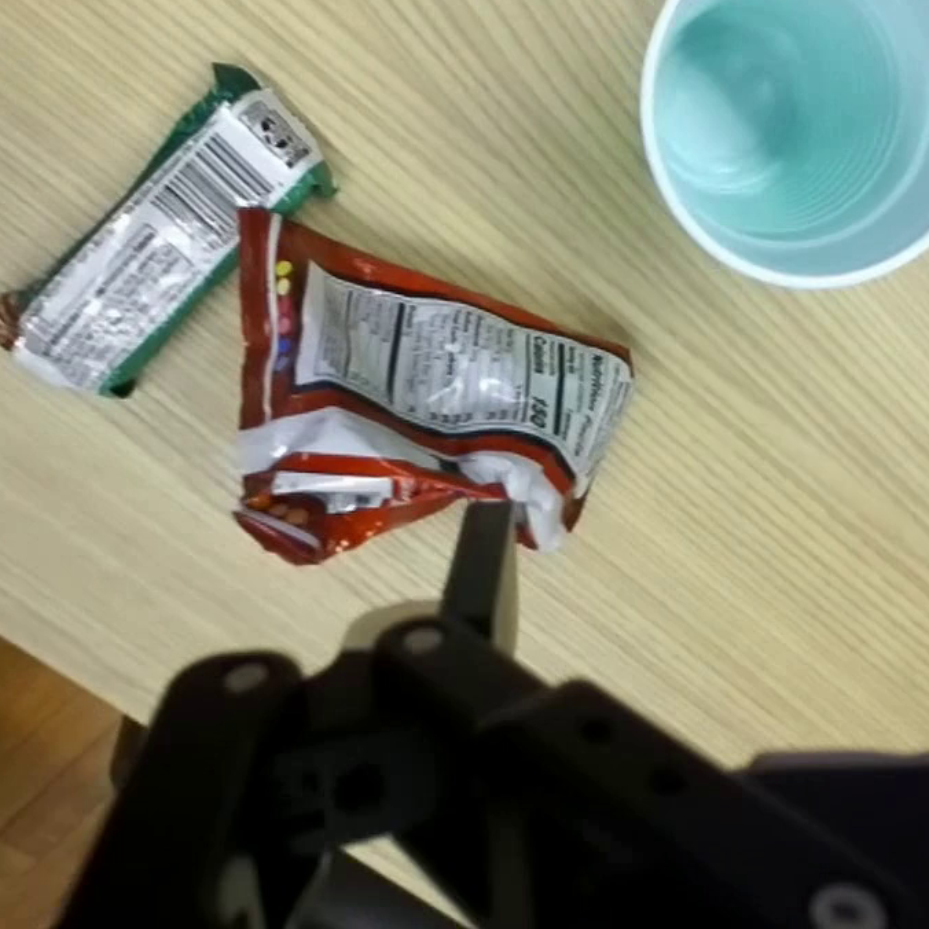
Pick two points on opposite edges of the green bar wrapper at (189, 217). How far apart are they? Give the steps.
Actual span ≈ 12.7 cm
Opposite edges: (45, 380), (289, 107)
Span in pixels = √((289 − 45)² + (380 − 107)²) = 366 px
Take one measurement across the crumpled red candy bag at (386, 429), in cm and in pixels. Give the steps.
Actual span ≈ 9.9 cm
Opposite edges: (338, 555), (443, 281)
Span in pixels = √((443 − 338)² + (555 − 281)²) = 293 px
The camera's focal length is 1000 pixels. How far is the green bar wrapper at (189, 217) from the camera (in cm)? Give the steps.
Depth = focal length × actual span ÷ span in pixels = 1000 × 12.7 ÷ 366 = 34.7 cm
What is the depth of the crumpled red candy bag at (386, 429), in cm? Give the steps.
Depth = focal length × actual span ÷ span in pixels = 1000 × 9.9 ÷ 293 = 33.8 cm
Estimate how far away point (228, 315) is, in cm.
36.2
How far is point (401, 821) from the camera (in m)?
0.11
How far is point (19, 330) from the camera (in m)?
0.34
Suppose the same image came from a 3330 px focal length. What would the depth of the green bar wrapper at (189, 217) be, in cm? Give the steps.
Depth = focal length × actual span ÷ span in pixels = 3330 × 12.7 ÷ 366 = 115.5 cm
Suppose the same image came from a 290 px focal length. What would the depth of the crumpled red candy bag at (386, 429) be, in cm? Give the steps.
Depth = focal length × actual span ÷ span in pixels = 290 × 9.9 ÷ 293 = 9.8 cm
